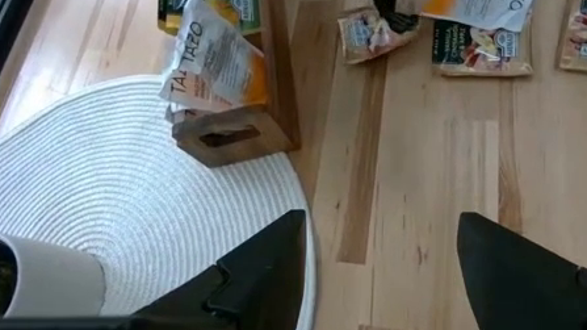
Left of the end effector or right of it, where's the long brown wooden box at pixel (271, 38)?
Left.
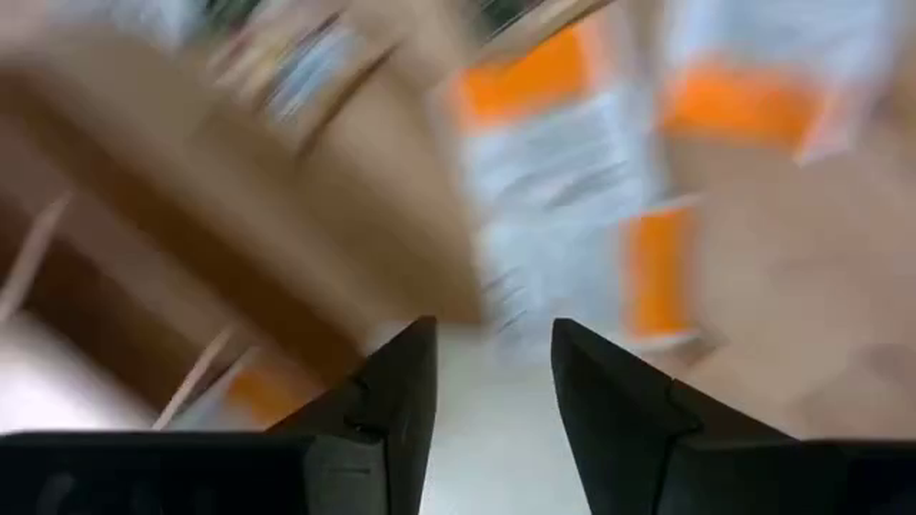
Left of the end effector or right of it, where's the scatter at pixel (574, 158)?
Right.
